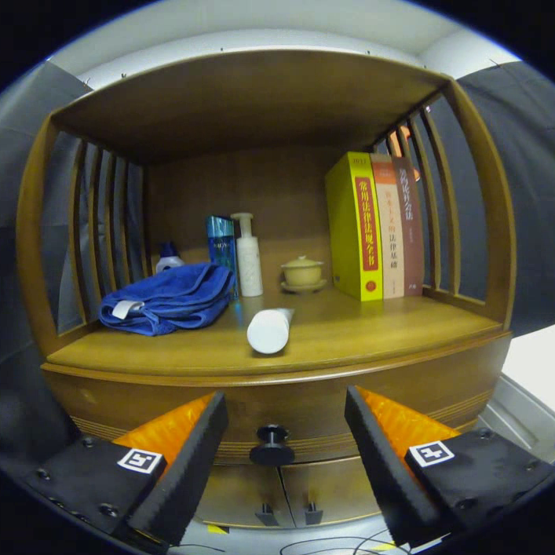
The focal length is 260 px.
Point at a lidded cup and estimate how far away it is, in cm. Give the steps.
Position in the image: (302, 273)
Endpoints: (281, 274), (323, 274)
Size in pixels = 323 - 281 = 42 px
Physical size: about 8.3 cm
Depth = focal length * physical size / size in pixels = 260 * 8.3 / 42 = 51.4 cm
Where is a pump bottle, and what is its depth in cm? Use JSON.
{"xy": [248, 256], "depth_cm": 52.1}
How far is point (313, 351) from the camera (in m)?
0.249
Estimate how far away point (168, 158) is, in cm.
48.6
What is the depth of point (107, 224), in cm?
38.5
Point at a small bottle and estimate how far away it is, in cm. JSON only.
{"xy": [169, 257], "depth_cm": 52.4}
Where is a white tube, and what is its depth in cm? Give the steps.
Position in the image: (269, 330)
Endpoints: (247, 327), (289, 334)
Size in pixels = sqrt((289 - 247)^2 + (334 - 327)^2) = 43 px
Physical size: about 3.9 cm
Depth = focal length * physical size / size in pixels = 260 * 3.9 / 43 = 23.6 cm
